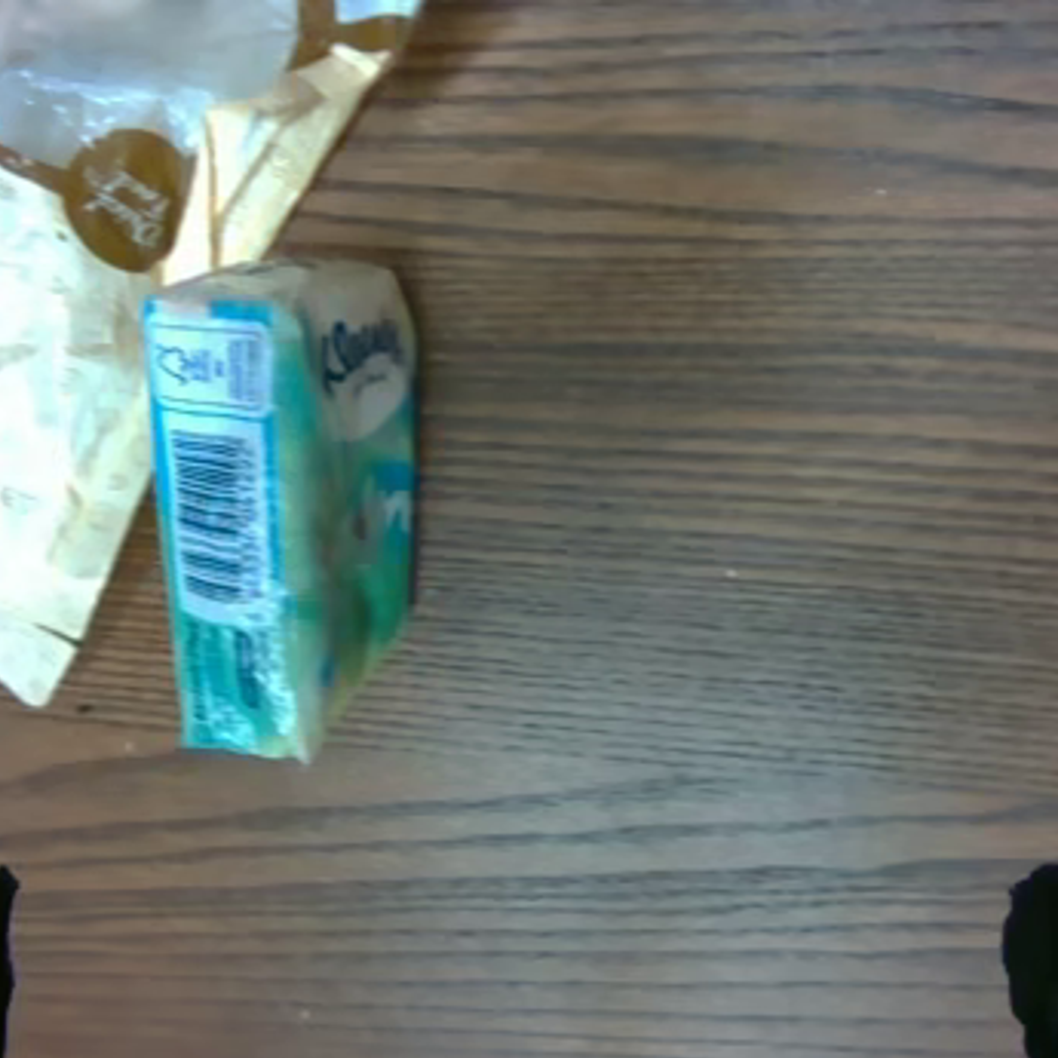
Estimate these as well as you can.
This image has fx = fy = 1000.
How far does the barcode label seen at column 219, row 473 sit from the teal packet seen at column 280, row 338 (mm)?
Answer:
Roughly 22 mm.
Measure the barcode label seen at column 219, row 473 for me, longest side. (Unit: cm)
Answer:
It measures roughly 3.1 cm.
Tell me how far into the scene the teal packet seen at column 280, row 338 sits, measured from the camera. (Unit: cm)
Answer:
Looks like 13.5 cm.
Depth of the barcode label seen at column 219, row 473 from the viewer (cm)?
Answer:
14.2 cm from the camera.
